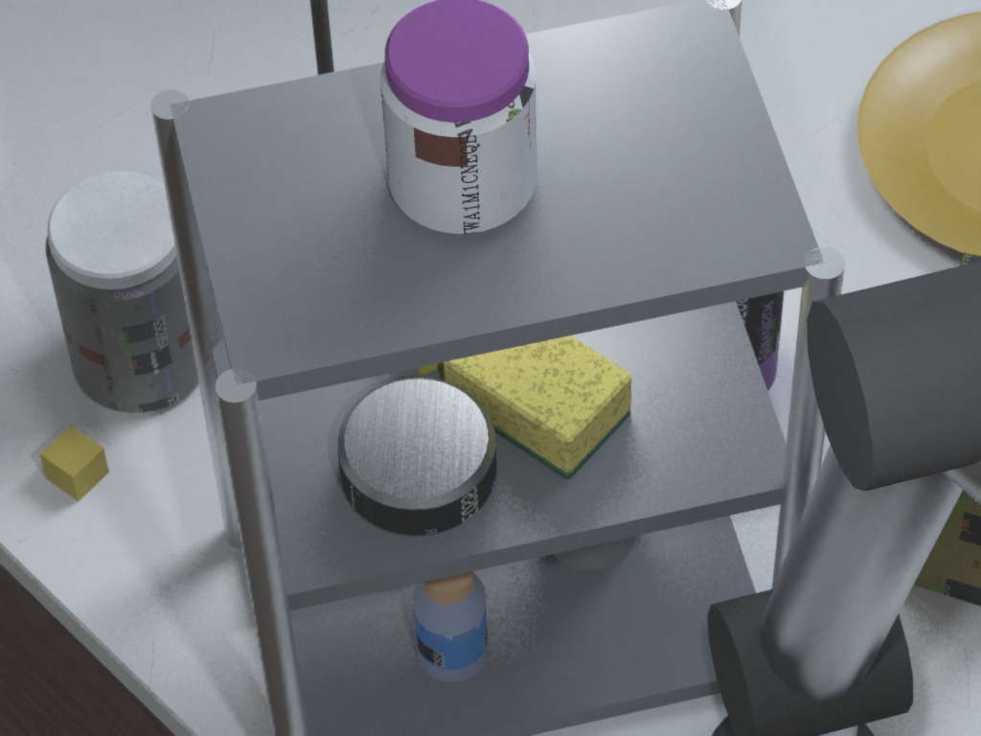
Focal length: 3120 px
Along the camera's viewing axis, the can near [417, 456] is 5 feet out.
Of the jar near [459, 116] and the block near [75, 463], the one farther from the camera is the block.
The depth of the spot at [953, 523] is 6 feet.
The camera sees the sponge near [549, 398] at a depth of 6 feet.
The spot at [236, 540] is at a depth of 6 feet.
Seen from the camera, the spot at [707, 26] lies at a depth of 5 feet.
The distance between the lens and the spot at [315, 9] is 6 feet.
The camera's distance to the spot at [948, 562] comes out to 6 feet.
